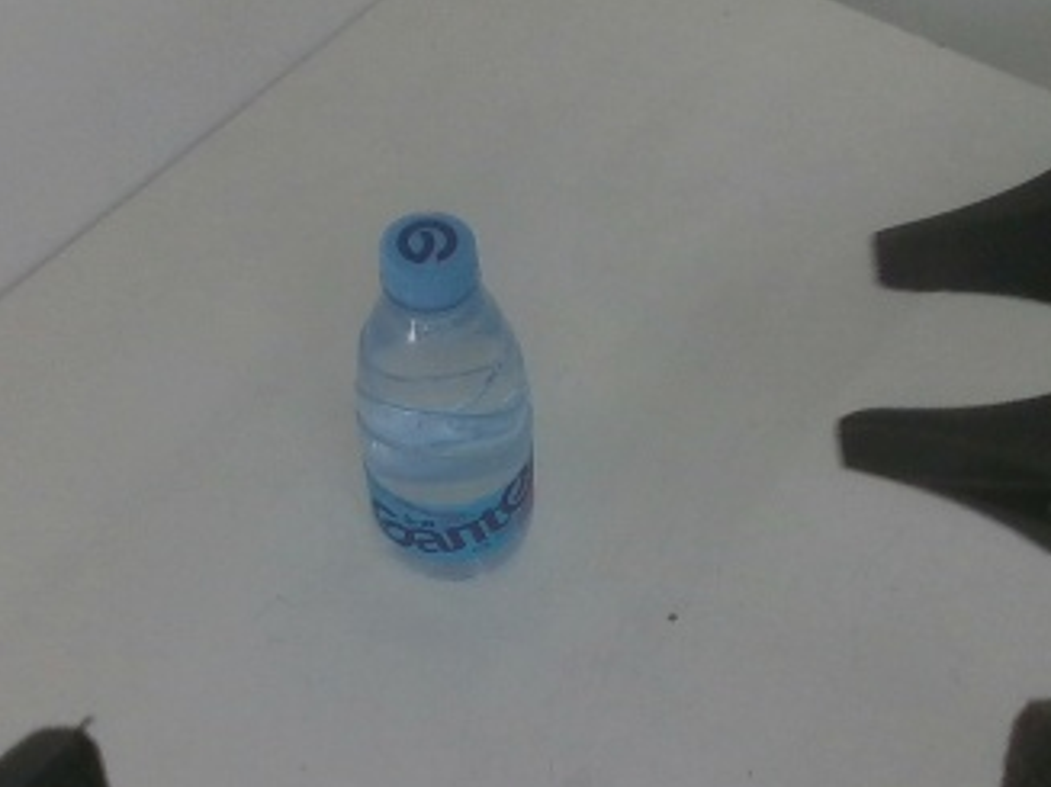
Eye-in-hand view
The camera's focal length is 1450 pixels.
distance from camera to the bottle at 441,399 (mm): 485
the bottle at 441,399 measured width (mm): 63
